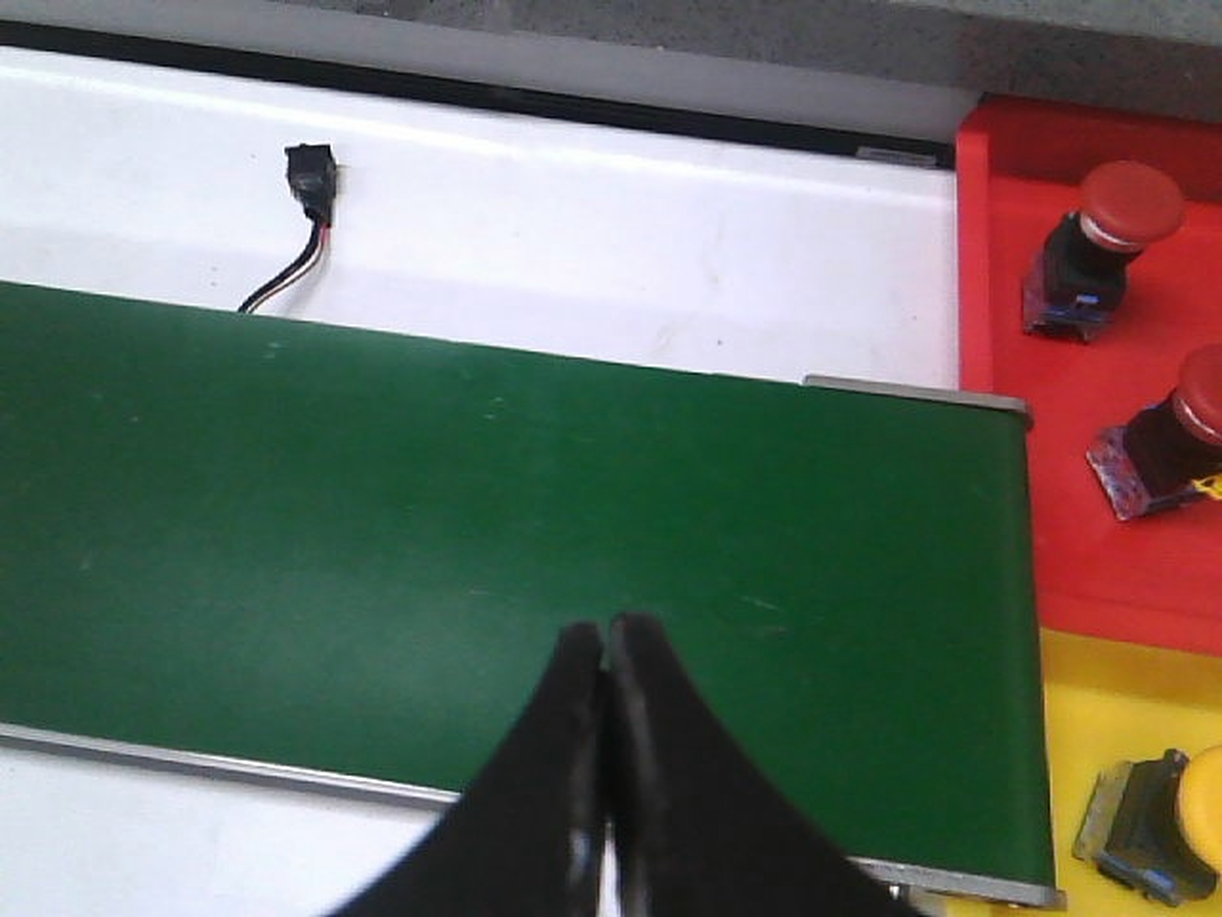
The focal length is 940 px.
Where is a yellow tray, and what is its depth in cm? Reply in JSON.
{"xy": [1121, 702], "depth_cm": 34.4}
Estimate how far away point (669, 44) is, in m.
0.41
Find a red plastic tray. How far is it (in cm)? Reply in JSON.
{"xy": [1138, 581], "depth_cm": 36.5}
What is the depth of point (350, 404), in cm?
32.1
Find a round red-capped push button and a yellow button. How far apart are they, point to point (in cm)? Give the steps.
Round red-capped push button: at (1131, 199), depth: about 35.4 cm
Yellow button: at (1203, 774), depth: about 26.4 cm
Gap across the image: about 18.5 cm
Depth gap = 35.4 - 26.4 = 9.0 cm
Straight-line distance = sqrt(gap across the image^2 + depth gap^2) = sqrt(18.5^2 + 9.0^2) = 20.6 cm
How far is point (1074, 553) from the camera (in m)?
0.37
